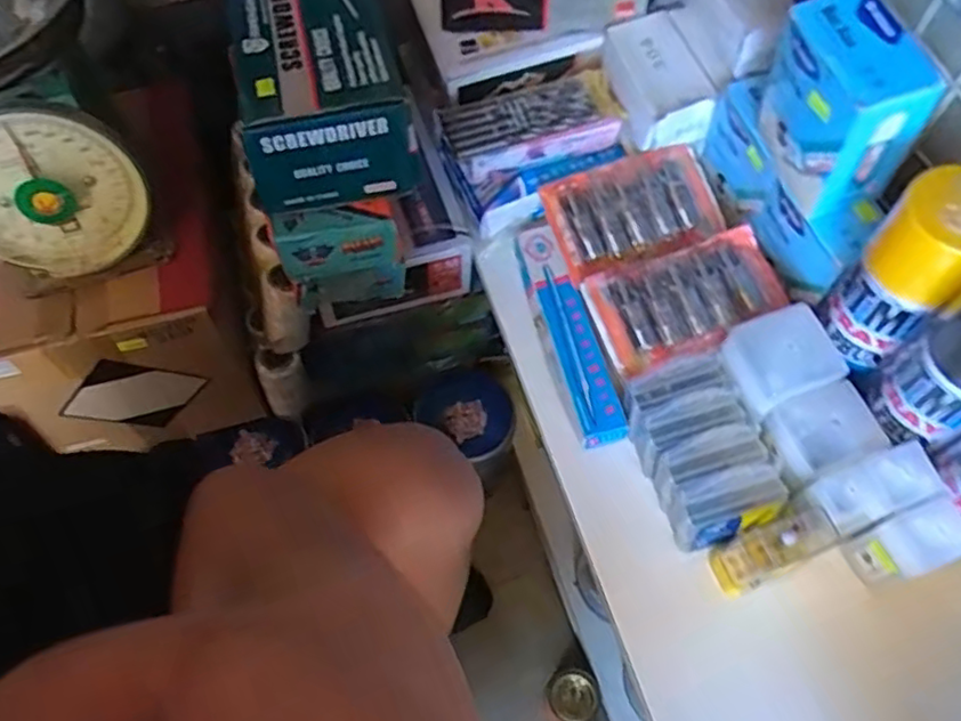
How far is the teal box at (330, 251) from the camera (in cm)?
58.1
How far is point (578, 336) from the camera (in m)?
0.596
